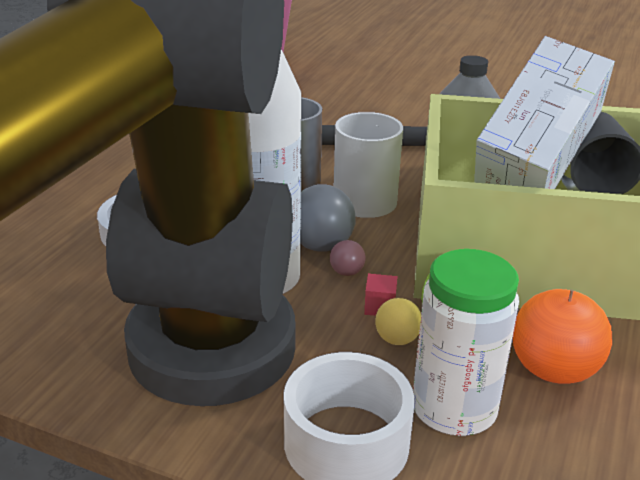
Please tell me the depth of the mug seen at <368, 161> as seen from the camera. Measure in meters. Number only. 0.835
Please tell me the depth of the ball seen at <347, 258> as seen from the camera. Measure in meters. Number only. 0.759
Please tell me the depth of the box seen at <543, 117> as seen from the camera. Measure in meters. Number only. 0.689
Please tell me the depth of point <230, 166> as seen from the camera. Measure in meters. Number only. 0.544
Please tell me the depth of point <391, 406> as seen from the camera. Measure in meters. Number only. 0.606
